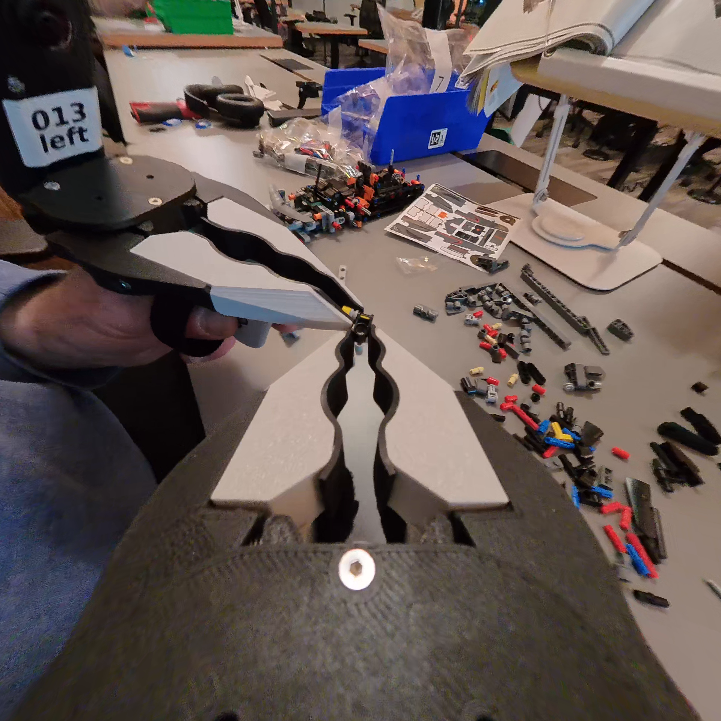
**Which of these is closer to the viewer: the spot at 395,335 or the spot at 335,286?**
The spot at 335,286 is the nearer one.

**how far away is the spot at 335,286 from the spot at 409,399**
~0.082 metres

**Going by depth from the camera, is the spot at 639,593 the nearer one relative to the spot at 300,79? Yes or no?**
yes

